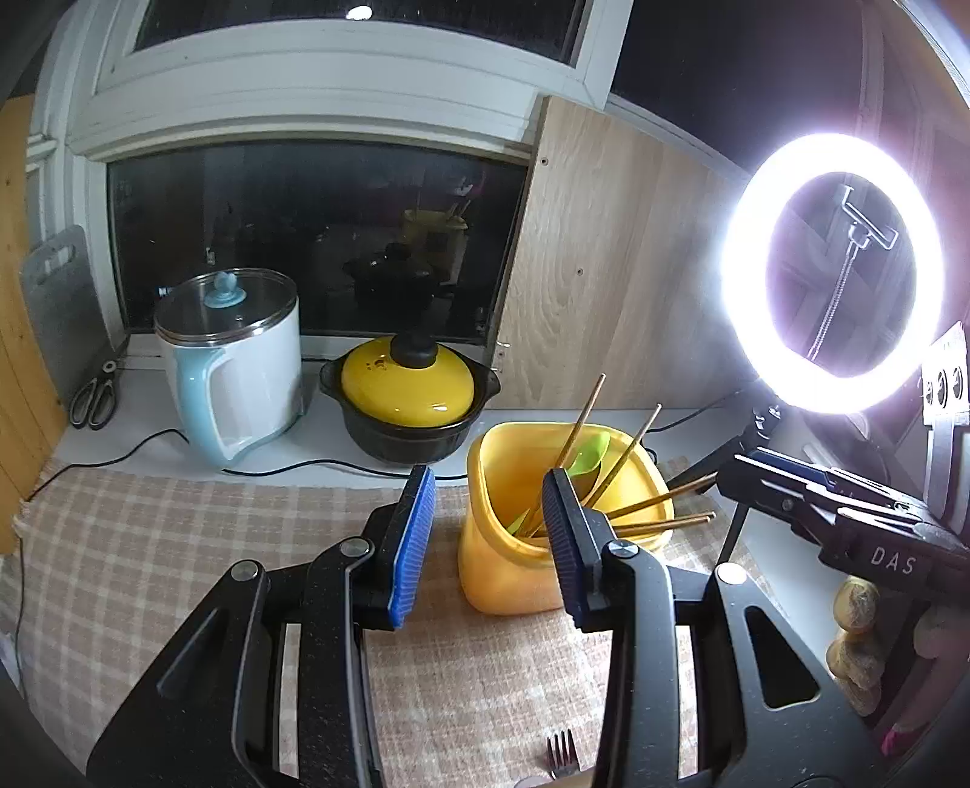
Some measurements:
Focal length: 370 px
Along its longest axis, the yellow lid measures 14.2 centimeters.
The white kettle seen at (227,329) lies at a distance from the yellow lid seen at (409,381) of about 18.5 centimeters.
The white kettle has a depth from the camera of 27.3 centimeters.
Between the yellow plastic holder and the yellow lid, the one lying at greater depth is the yellow lid.
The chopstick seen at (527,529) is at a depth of 29.8 centimeters.
